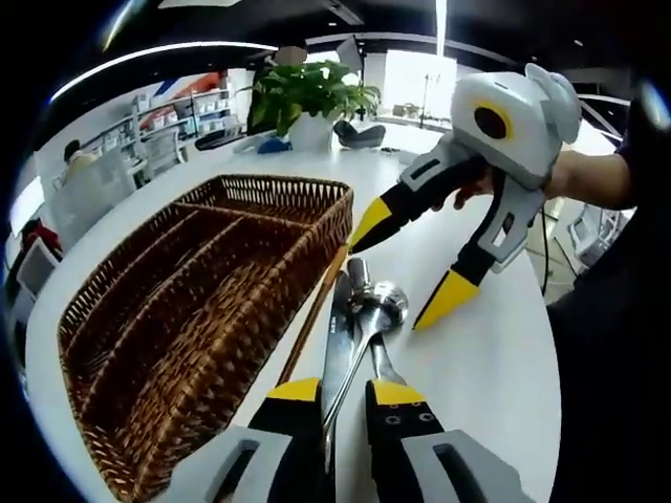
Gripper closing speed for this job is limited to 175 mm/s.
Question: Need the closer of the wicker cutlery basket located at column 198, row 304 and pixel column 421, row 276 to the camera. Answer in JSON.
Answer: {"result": "wicker cutlery basket located at column 198, row 304"}

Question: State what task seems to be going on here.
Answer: Cutlery seems to be getting picked up, probably to be sorted into the divided tray.

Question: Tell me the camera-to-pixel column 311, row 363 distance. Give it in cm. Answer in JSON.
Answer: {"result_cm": 14.3}

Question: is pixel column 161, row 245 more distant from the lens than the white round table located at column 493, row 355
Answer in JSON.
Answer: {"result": true}

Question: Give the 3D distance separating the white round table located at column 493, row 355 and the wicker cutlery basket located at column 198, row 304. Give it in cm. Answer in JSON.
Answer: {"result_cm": 25.2}

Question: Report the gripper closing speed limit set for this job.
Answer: The gripper closing speed limit is 175 mm/s.

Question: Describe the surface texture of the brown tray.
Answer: It has a woven wicker texture.

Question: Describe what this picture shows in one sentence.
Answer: A wide-angle view of a white table with an empty brown wicker tray, some metal cutlery and a thin wooden stick, with two yellow-tipped grippers reaching in and an office-like room behind.

